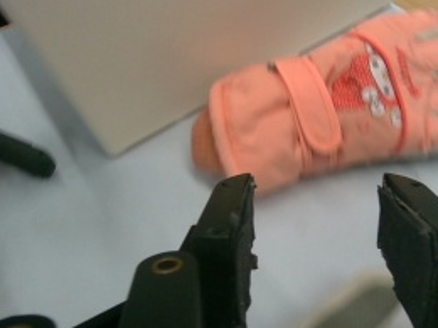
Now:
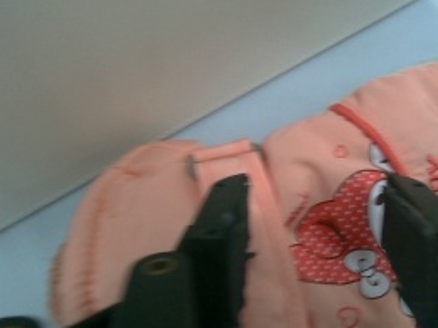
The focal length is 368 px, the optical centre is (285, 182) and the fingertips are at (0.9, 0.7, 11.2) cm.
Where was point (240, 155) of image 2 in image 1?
[297, 60]
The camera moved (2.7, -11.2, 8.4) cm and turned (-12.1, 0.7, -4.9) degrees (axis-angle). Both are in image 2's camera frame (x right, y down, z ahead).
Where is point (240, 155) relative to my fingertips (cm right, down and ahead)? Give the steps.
Match in image 1: (297, 60)
Lens distortion: small
Without the rotation = (297, 60) rotated by (12.1, -0.7, 4.9) degrees = (308, -33)
Disparity in y = -33 - 155 = -188 px
Pixels from centre = -33 - 182 = -215 px
Depth = (focal length * move down - pixels from centre * move ahead) / disparity = (368 * (-11.2) - (-215) * 8.4) / (-188) = (-4121.6 - (-1806)) / (-188) = -2315.6 / (-188) = 12.3 cm
Right of the camera = (x - centre x) * depth / focal length = (240 - 285) * 12.3 / 368 = -1.5 cm
Down from the camera = (y - centre y) * depth / focal length = (155 - 182) * 12.3 / 368 = -0.9 cm
From the fingertips = (right, down, depth) - fingertips = (-1.5, -0.9, 12.3) - (0.9, 0.7, 11.2) = (-2.4, -1.6, 1.1) cm
Is that point where the fingertips would close? no
